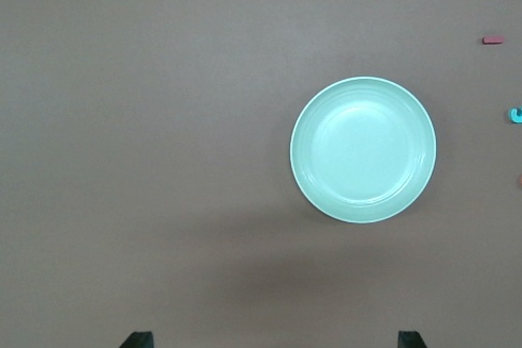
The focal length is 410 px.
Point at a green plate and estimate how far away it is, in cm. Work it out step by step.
Position in the image: (361, 142)
Edge pixels: (290, 150), (435, 150)
Size in pixels = 435 - 290 = 145 px
Real size ≈ 19.5 cm
Distance from the camera = focal length * real size / size in pixels = 410 * 19.5 / 145 = 55.1 cm
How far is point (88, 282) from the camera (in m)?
0.608
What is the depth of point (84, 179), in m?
0.583
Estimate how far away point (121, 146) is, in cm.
57.5
